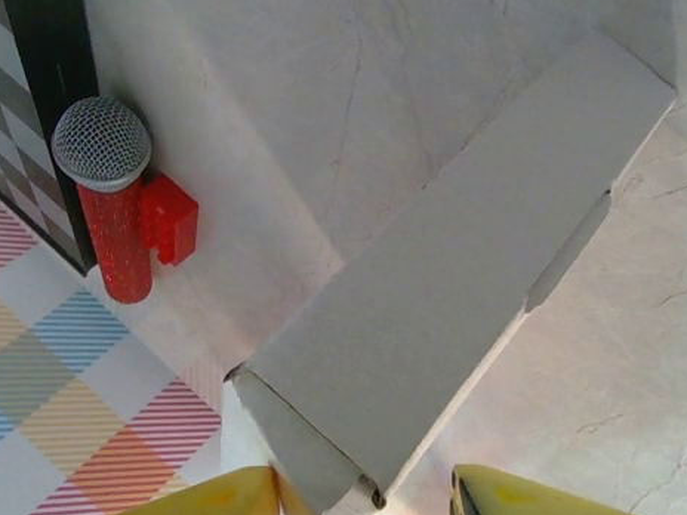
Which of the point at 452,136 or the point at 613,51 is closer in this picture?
the point at 613,51

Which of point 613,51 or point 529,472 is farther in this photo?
point 529,472

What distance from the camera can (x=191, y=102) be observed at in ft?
0.978

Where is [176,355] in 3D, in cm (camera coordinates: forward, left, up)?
(64.9, 18.6, -11.0)

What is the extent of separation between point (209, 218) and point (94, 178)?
0.241 ft

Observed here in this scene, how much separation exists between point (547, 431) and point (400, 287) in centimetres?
21.4

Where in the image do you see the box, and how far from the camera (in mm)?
(437,302), 103 mm

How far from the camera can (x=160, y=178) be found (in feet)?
1.207

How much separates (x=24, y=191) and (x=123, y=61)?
0.191 meters

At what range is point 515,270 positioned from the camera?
10.9cm

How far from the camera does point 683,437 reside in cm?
22.2

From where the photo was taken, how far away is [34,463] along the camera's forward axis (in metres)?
0.680

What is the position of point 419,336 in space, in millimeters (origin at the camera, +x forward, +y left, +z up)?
(99, -13, -14)

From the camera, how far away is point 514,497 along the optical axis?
7.5 centimetres

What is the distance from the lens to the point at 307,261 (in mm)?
324

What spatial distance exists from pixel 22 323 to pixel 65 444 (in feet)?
0.543

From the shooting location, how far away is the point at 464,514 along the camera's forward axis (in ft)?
0.264

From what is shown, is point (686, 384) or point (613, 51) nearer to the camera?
point (613, 51)
